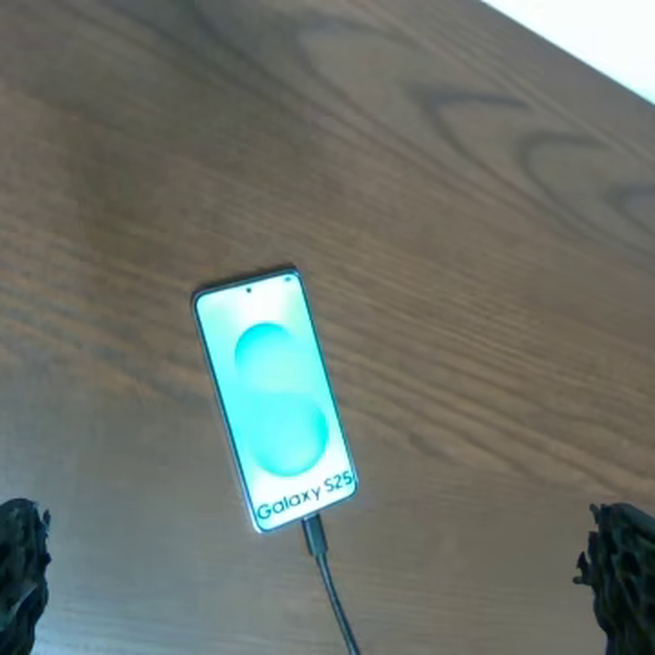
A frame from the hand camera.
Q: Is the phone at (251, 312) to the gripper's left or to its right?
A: left
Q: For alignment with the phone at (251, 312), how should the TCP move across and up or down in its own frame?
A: 0.038m left, then 0.075m down
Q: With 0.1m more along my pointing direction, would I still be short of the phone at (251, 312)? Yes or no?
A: yes
